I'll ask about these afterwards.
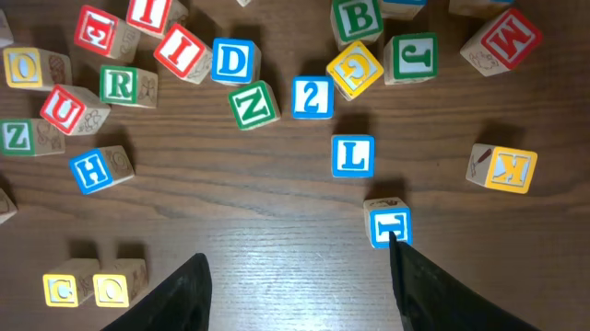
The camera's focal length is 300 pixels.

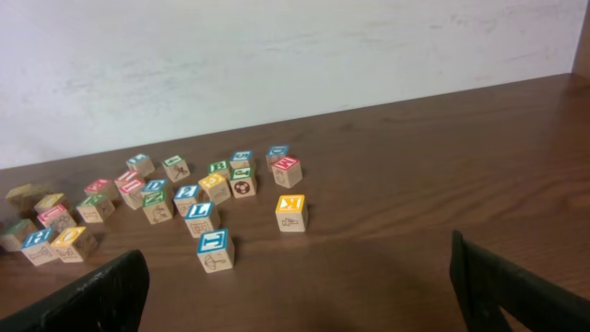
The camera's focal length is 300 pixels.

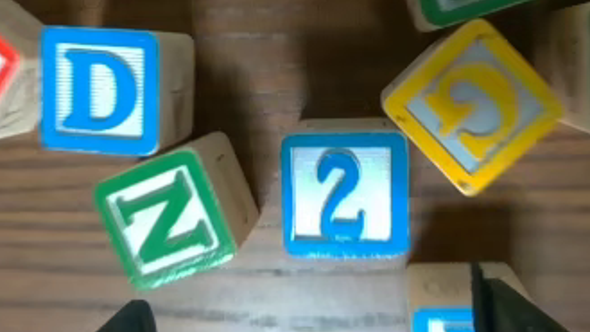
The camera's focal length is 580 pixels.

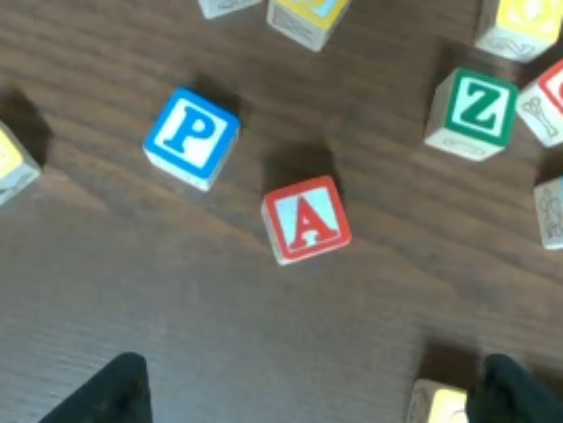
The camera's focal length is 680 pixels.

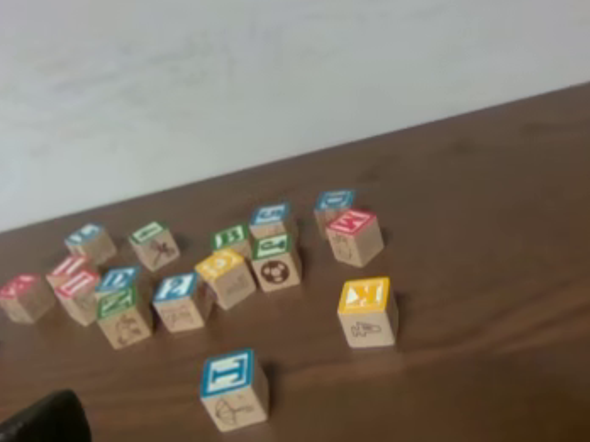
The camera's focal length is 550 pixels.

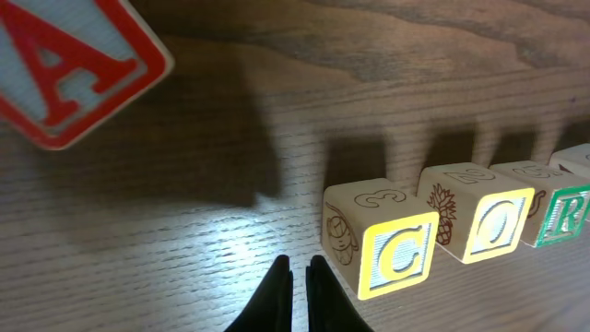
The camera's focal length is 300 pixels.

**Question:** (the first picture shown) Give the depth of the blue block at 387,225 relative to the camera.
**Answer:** 22.3 cm.

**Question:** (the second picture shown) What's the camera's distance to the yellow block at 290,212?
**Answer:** 33.0 cm.

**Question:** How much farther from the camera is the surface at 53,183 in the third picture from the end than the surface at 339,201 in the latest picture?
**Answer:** 19.4 cm.

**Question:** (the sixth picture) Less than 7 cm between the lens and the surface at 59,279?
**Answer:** No.

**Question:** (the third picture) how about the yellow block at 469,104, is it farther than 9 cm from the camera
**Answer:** Yes.

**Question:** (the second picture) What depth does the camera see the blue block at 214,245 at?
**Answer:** 30.3 cm.

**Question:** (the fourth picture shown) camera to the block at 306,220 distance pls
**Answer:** 27.8 cm.

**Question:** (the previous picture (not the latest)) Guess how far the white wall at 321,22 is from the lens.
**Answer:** 56.1 cm.

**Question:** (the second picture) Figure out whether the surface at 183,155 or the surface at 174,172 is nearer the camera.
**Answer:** The surface at 174,172.

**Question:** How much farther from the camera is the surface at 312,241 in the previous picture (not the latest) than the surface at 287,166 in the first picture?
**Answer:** 21.3 cm.

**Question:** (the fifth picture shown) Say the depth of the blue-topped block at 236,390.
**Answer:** 30.4 cm.

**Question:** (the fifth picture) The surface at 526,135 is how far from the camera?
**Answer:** 51.3 cm.

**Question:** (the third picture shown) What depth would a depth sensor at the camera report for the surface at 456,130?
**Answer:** 13.1 cm.

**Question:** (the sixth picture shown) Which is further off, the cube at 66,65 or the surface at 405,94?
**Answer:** The surface at 405,94.

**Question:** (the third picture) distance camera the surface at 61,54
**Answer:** 14.0 cm.

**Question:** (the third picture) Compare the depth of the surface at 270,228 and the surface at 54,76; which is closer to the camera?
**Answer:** The surface at 54,76.

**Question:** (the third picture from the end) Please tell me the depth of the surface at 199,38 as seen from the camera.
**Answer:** 31.5 cm.

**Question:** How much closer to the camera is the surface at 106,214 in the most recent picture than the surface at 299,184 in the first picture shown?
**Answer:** 16.3 cm.

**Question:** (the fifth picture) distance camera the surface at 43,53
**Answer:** 59.1 cm.

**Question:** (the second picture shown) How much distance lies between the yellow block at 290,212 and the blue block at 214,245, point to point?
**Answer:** 8.7 cm.

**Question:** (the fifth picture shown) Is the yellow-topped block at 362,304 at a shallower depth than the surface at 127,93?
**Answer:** Yes.

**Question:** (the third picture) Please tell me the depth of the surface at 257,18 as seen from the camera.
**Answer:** 16.2 cm.

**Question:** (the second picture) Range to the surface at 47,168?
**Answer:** 62.2 cm.

